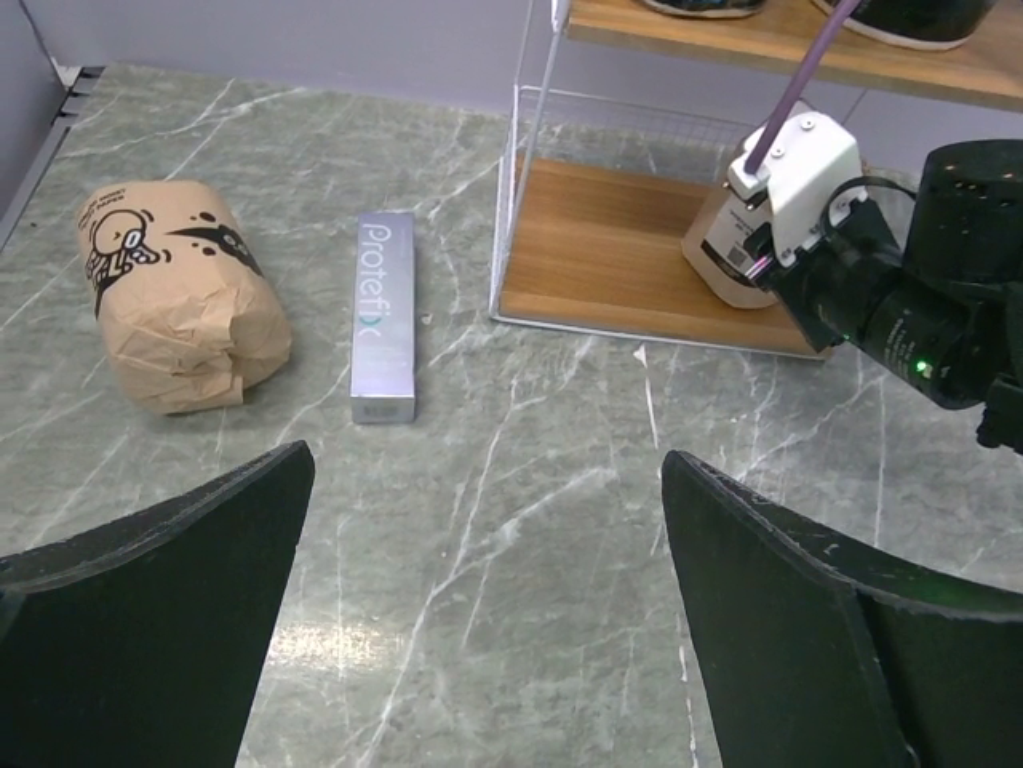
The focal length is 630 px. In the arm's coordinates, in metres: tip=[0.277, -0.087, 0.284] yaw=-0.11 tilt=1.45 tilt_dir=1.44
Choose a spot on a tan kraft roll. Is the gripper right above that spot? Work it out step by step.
Tan kraft roll: at (189, 316)
Spot straight below the gripper: (416, 657)
Offset right in the picture: about -0.148 m
Offset up in the picture: about 0.154 m
Picture right, in the arm's axes = (cos(yaw), sin(yaw)) = (cos(-0.11), sin(-0.11)) = (0.994, -0.110)
Picture up, in the arm's axes = (-sin(yaw), cos(yaw)) = (0.110, 0.994)
Move = offset right * picture right + offset up * picture up = -0.148 * (0.994, -0.110) + 0.154 * (0.110, 0.994) = (-0.130, 0.169) m
Goal = tip + move = (0.277, -0.087) + (-0.130, 0.169) = (0.147, 0.082) m
Length of the move = sqrt((-0.130)^2 + 0.169^2) = 0.213 m
Lined up (within 0.02 m)? 0.213 >= 0.02, so no
